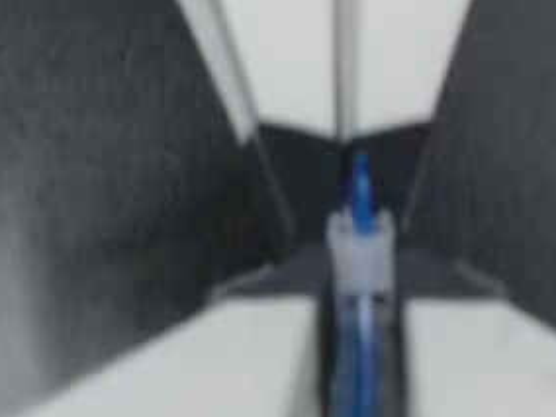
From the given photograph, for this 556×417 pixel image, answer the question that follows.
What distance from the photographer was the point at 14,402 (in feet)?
0.942

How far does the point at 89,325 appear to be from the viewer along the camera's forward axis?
0.295m

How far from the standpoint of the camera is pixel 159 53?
1.073 feet

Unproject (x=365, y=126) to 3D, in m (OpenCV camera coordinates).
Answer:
(0.011, -0.011, 0.163)

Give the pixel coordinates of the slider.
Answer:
(359, 249)

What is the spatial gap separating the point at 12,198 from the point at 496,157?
12.2 centimetres

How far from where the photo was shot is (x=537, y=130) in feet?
1.070

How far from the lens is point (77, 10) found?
33.1cm

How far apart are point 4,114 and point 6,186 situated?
20mm

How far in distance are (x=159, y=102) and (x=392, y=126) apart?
0.539 feet

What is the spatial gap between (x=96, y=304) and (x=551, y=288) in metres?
0.111

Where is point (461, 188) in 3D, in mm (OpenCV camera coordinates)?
(47, -5, 318)

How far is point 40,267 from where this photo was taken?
0.985ft

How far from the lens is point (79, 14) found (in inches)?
12.99

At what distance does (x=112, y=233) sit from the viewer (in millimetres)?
305
